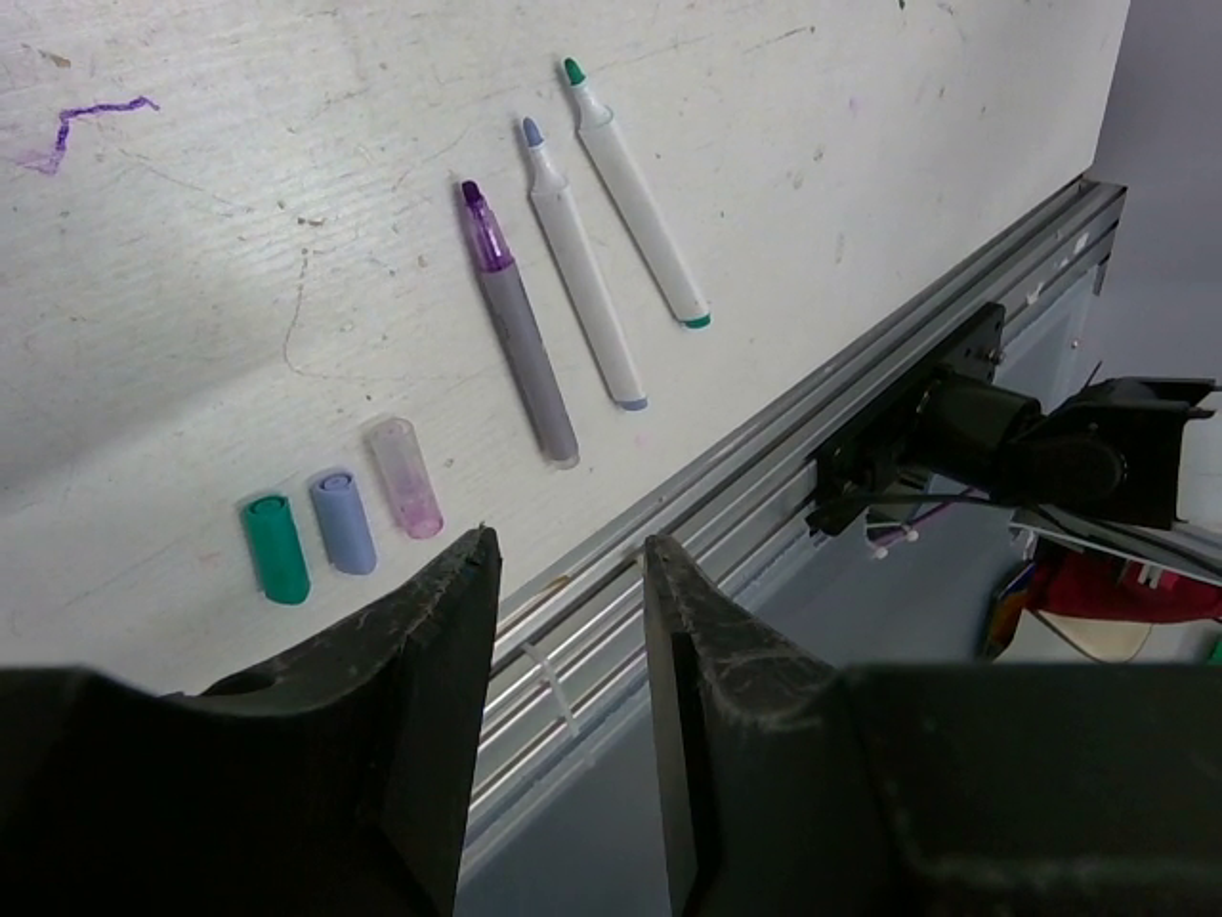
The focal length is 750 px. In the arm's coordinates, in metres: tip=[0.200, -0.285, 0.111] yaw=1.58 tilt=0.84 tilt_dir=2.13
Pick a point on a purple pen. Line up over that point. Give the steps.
Purple pen: pixel (520, 335)
Where the gripper would land: (342, 408)
Offset right in the image: about 0.056 m
Offset up in the image: about 0.011 m
Image right, in the arm's axes = (cos(yaw), sin(yaw)) = (cos(1.58), sin(1.58)) = (-0.009, 1.000)
Image up, in the arm's axes = (-sin(yaw), cos(yaw)) = (-1.000, -0.009)
Move = offset right * image right + offset up * image up = 0.056 * (-0.009, 1.000) + 0.011 * (-1.000, -0.009) = (-0.012, 0.056) m
Target = tip + move = (0.200, -0.285) + (-0.012, 0.056) = (0.188, -0.229) m
Distance to move = sqrt((-0.012)^2 + 0.056^2) = 0.057 m
Already lined up (within 0.02 m)? 0.057 >= 0.02, so no
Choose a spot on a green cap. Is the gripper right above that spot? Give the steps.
Green cap: pixel (277, 554)
Where the gripper would land: (342, 408)
Offset right in the image: about -0.028 m
Offset up in the image: about -0.034 m
Image right, in the arm's axes = (cos(yaw), sin(yaw)) = (cos(1.58), sin(1.58)) = (-0.009, 1.000)
Image up, in the arm's axes = (-sin(yaw), cos(yaw)) = (-1.000, -0.009)
Move = offset right * image right + offset up * image up = -0.028 * (-0.009, 1.000) + (-0.034) * (-1.000, -0.009) = (0.034, -0.028) m
Target = tip + move = (0.200, -0.285) + (0.034, -0.028) = (0.234, -0.313) m
Distance to move = sqrt(0.034^2 + (-0.028)^2) = 0.044 m
Lined up (within 0.02 m)? 0.044 >= 0.02, so no
